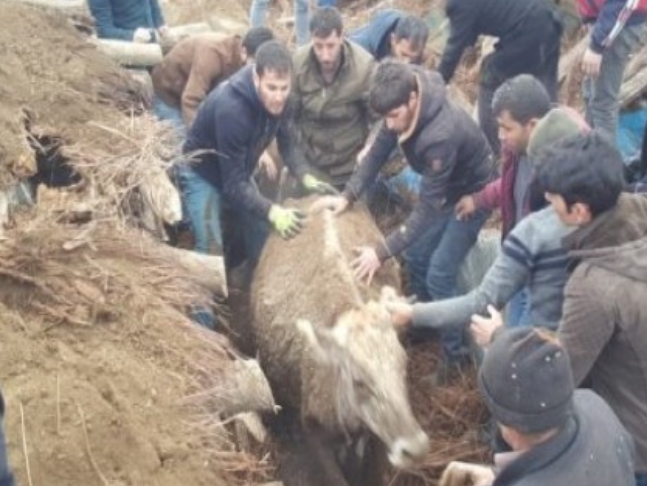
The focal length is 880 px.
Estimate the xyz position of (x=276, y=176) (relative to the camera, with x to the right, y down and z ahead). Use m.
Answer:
(-0.35, -0.51, 6.76)

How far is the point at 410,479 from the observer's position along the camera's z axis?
5.19 meters

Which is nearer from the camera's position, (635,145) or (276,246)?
(276,246)

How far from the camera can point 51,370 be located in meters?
3.71

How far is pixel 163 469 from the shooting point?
141 inches

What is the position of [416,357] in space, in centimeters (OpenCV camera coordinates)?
(65, 80, 606)

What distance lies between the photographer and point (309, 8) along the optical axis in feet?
30.7

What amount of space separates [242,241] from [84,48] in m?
2.12

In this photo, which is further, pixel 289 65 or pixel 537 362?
pixel 289 65

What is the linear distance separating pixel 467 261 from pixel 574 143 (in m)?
2.53

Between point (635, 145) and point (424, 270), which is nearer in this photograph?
point (424, 270)

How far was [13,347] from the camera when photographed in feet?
12.2

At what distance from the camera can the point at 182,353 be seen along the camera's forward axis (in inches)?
173

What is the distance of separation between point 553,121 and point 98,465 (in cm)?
261

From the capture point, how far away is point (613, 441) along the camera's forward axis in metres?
2.77

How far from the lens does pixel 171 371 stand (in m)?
4.21

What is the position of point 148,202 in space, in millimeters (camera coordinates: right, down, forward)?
(-1128, -259, 5774)

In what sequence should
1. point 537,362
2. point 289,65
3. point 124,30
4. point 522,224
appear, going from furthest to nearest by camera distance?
1. point 124,30
2. point 289,65
3. point 522,224
4. point 537,362

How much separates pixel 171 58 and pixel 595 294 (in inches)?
191

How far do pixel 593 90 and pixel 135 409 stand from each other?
16.2ft

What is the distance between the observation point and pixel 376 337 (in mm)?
4461

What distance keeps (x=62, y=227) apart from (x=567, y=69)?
5.48 m

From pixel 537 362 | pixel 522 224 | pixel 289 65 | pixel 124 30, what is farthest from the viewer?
pixel 124 30
